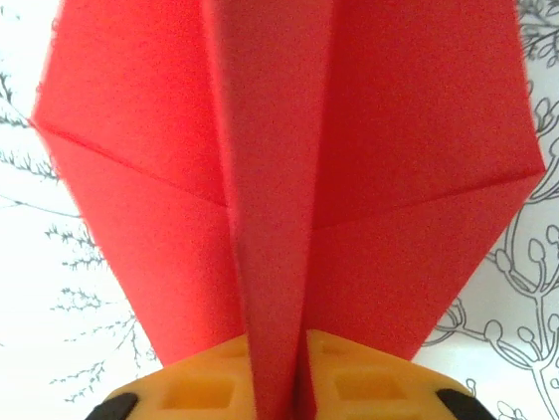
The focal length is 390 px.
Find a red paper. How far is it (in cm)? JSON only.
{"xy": [333, 214], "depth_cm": 7.3}
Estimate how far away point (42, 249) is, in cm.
9.1
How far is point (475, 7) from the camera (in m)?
0.07
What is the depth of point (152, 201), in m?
0.08
